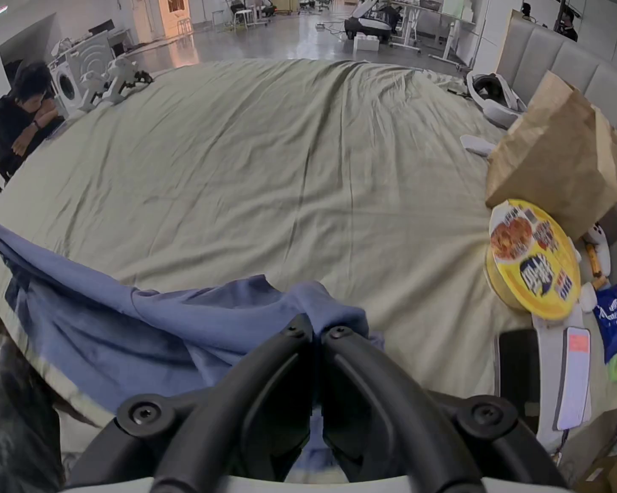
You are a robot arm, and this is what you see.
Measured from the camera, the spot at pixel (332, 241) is 311 mm away.
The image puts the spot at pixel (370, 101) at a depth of 515 mm.
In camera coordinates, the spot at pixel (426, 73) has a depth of 670 mm.
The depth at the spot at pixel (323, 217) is 330 mm.
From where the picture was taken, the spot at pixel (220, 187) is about 363 mm away.
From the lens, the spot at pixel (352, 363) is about 75 mm away.
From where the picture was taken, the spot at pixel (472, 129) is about 458 mm away.
